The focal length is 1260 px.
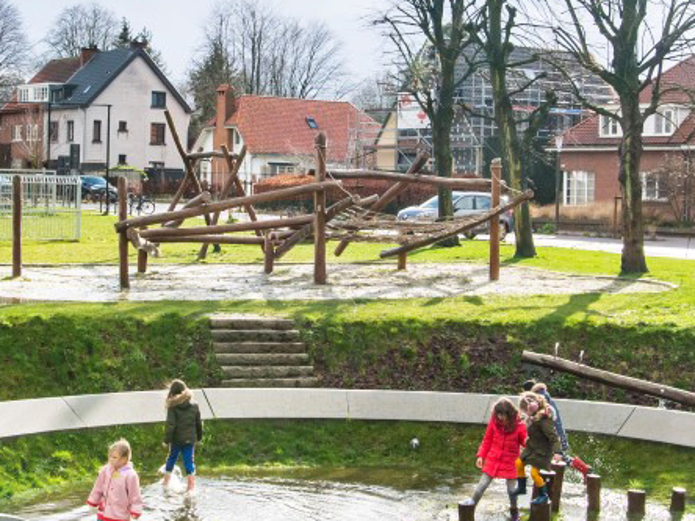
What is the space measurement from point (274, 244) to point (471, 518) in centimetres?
1620

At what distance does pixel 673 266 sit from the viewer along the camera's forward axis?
32.1 metres

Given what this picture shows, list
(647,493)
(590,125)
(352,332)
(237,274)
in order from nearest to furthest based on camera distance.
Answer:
(647,493) < (352,332) < (237,274) < (590,125)

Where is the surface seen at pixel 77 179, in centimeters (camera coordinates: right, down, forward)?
(-854, -257, 4001)

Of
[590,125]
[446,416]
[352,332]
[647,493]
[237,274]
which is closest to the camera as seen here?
[647,493]

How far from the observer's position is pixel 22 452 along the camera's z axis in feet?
49.0

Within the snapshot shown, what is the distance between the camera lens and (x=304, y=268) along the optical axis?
1174 inches

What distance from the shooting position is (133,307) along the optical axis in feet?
68.7

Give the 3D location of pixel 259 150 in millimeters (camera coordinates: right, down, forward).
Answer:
(-5569, -6896, 79631)

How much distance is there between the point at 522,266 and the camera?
32054 millimetres

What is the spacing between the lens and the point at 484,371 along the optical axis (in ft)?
63.4

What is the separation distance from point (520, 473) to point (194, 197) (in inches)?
932

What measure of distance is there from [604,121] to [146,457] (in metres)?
50.5

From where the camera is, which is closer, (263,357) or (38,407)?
(38,407)

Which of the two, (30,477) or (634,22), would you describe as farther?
(634,22)

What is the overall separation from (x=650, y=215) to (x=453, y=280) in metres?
29.7

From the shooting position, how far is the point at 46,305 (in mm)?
20879

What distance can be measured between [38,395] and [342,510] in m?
6.38

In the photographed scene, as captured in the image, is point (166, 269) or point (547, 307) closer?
point (547, 307)

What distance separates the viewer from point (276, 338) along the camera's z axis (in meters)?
20.0

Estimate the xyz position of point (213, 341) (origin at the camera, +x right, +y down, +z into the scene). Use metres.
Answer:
(-2.09, 1.27, 19.73)

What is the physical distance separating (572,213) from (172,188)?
63.6 ft

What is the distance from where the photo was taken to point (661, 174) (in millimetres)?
57132
